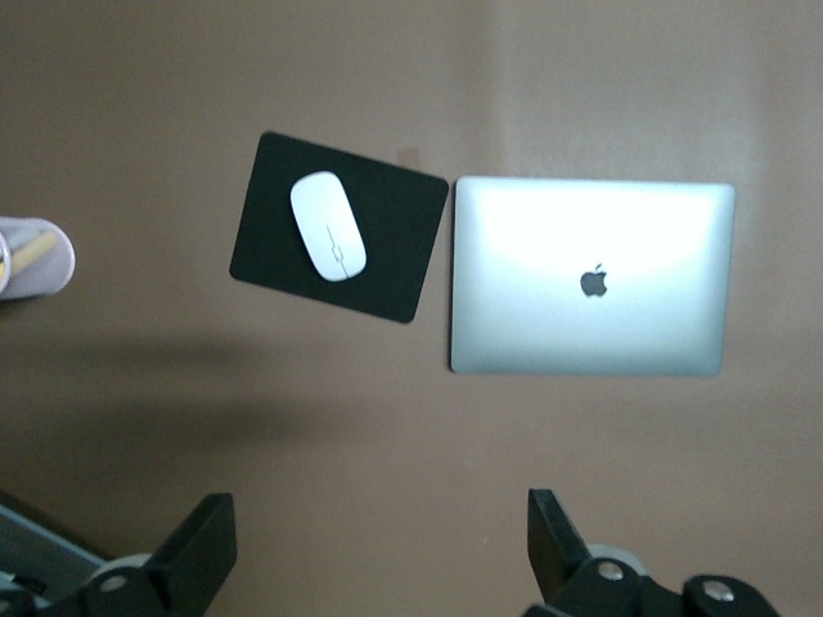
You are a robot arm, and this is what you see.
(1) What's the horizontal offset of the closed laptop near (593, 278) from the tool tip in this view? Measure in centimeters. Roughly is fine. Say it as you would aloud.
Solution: right by twenty centimetres
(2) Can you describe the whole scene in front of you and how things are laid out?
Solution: A closed silver laptop with an Apple logo lies on a brownish surface, with a white mouse on a tilted black mouse pad to its left. At the left edge is part of a pale, rounded container with something yellow in it. Black gripper parts show along the bottom of the view.
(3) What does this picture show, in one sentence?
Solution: It shows a view from above of a closed silver laptop beside a white mouse on a black mouse pad, with a pale container at the left edge and black gripper parts at the bottom.
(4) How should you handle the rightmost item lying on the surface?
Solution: Gently, keeping it level and not squeezing hard.
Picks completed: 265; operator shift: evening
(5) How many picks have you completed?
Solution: 265 picks
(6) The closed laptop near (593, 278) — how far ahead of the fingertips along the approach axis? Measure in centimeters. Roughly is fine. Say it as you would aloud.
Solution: thirty-eight centimetres
